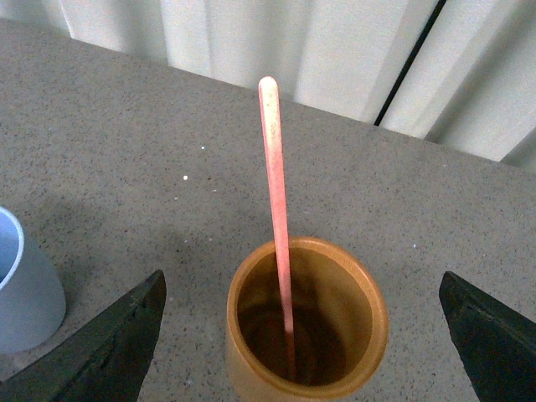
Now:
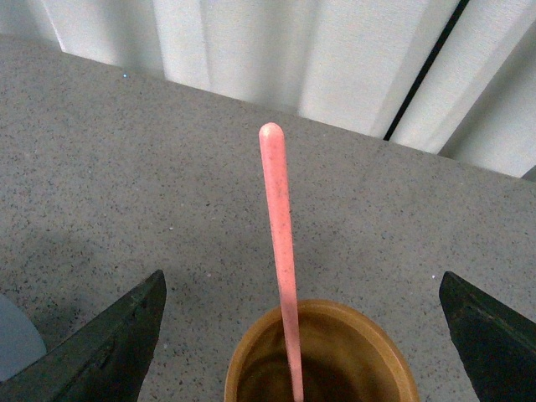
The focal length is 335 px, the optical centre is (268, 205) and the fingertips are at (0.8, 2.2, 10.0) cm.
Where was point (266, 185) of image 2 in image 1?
[263, 129]
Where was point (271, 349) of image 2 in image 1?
[266, 296]
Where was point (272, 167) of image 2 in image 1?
[268, 112]
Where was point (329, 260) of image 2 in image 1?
[320, 229]
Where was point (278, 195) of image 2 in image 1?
[272, 136]
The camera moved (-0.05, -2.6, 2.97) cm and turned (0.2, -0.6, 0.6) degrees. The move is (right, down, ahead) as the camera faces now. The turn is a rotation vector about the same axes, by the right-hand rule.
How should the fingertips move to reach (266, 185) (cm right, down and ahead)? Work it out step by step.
In image 1: (263, 129)
Lens distortion: small
Corrected for the turn = (263, 129) rotated by (-0.2, 0.6, -0.6) degrees = (266, 130)
Shift in y = 130 - 185 = -55 px
Pixels from centre = 130 - 205 = -75 px
Depth = (focal length * move down - pixels from centre * move ahead) / shift = (335 * (-2.6) - (-75) * 2.97) / (-55) = (-871 - (-222.75)) / (-55) = -648.25 / (-55) = 11.8 cm
Right of the camera = (x - centre x) * depth / focal length = (266 - 268) * 11.8 / 335 = -0.1 cm
Down from the camera = (y - centre y) * depth / focal length = (185 - 205) * 11.8 / 335 = -0.7 cm
Offset = (right, down, depth) - fingertips = (-0.1, -0.7, 11.8) - (0.8, 2.2, 10.0) = (-0.9, -2.9, 1.8) cm
Between the fingers? no
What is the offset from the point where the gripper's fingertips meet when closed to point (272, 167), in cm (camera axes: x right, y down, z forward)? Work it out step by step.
In image 1: (268, 112)
Lens distortion: small
Corrected for the turn = (268, 112) rotated by (-0.2, 0.6, -0.6) degrees = (271, 113)
Shift in y = 113 - 167 = -54 px
Pixels from centre = 113 - 205 = -92 px
Depth = (focal length * move down - pixels from centre * move ahead) / shift = (335 * (-2.6) - (-92) * 2.97) / (-54) = (-871 - (-273.24)) / (-54) = -597.76 / (-54) = 11.1 cm
Right of the camera = (x - centre x) * depth / focal length = (272 - 268) * 11.1 / 335 = 0.1 cm
Down from the camera = (y - centre y) * depth / focal length = (167 - 205) * 11.1 / 335 = -1.3 cm
Offset = (right, down, depth) - fingertips = (0.1, -1.3, 11.1) - (0.8, 2.2, 10.0) = (-0.7, -3.5, 1.1) cm
Between the fingers? no
